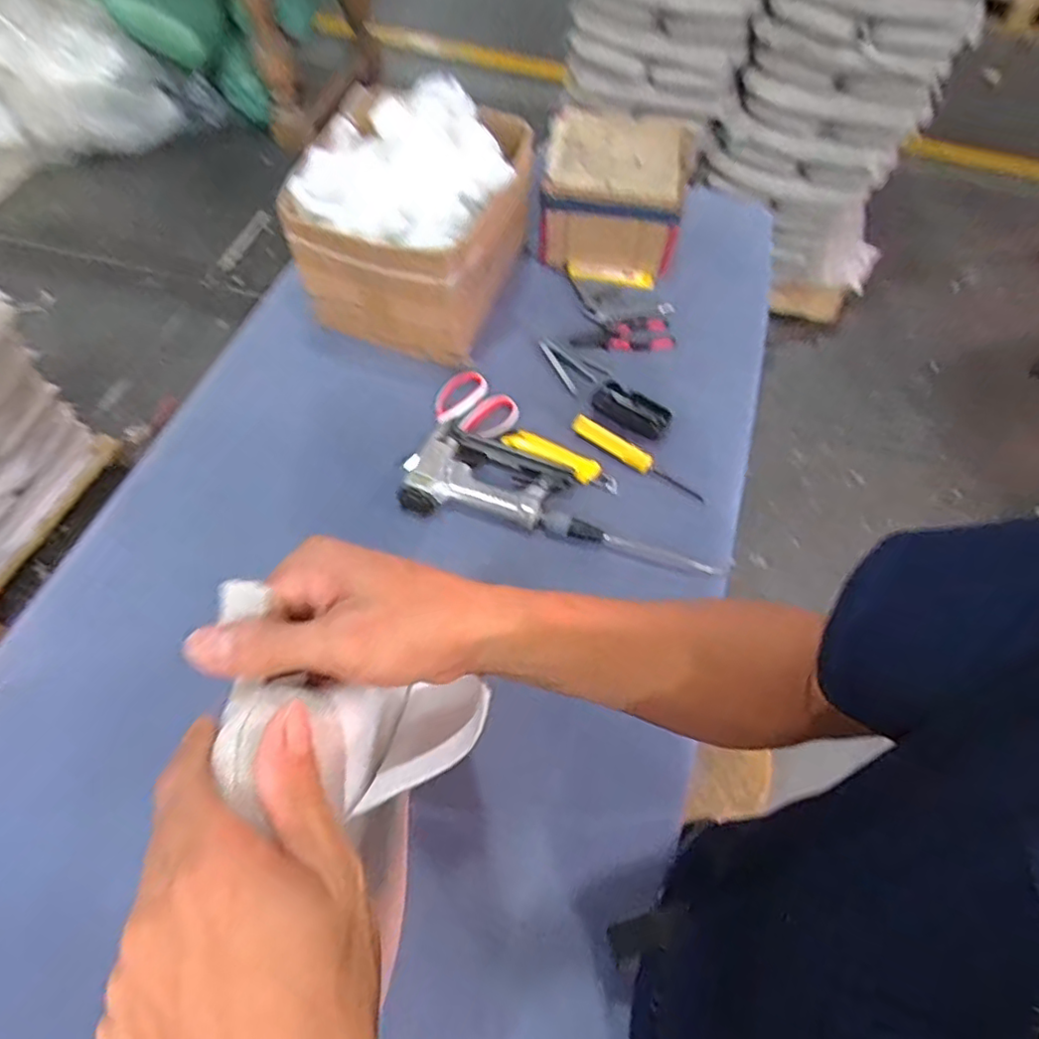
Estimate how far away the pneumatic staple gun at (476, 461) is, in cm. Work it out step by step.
Opposite edges: (397, 492), (583, 521)
True size parallel to the image plane ≈ 24.0 cm
Apparent size = √((583 - 397)² + (521 - 492)²) = 188 px
Focal length ≈ 620 px
Depth = focal length × true size / apparent size = 620 × 24.0 / 188 = 79.1 cm
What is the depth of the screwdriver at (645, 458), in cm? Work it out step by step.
Opposite edges: (572, 422), (704, 501)
True size parallel to the image plane ≈ 20.8 cm
Apparent size = √((704 - 572)² + (501 - 422)²) = 154 px
Depth = focal length × true size / apparent size = 620 × 20.8 / 154 = 83.7 cm
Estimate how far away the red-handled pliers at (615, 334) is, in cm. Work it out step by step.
Opposite edges: (568, 338), (674, 338)
True size parallel to the image plane ≈ 16.3 cm
Apparent size = 674 - 568 = 106 px
Depth = focal length × true size / apparent size = 620 × 16.3 / 106 = 95.3 cm
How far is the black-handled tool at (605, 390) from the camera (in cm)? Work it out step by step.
Opposite edges: (539, 345), (670, 425)
True size parallel to the image plane ≈ 22.2 cm
Apparent size = √((670 - 539)² + (425 - 345)²) = 153 px
Depth = focal length × true size / apparent size = 620 × 22.2 / 153 = 90.0 cm
